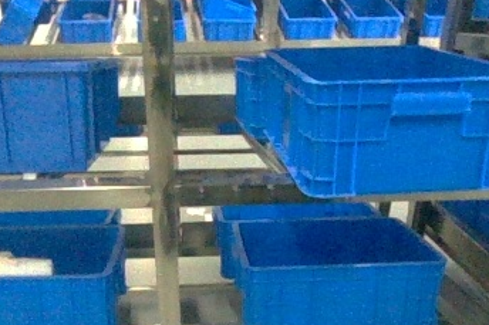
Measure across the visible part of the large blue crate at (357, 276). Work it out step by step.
True size ≈ 42.0 cm
Edge pixels: (238, 281), (442, 274)
Size in pixels = √((442 - 238)² + (281 - 274)²) = 204 px
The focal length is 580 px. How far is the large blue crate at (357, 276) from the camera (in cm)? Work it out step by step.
Depth = focal length · true size / size in pixels = 580 · 42.0 / 204 = 119.4 cm
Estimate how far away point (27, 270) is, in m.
1.122
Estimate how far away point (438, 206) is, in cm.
172.7
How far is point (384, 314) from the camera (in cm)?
121.2
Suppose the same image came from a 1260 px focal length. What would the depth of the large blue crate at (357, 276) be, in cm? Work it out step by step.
Depth = focal length · true size / size in pixels = 1260 · 42.0 / 204 = 259.4 cm
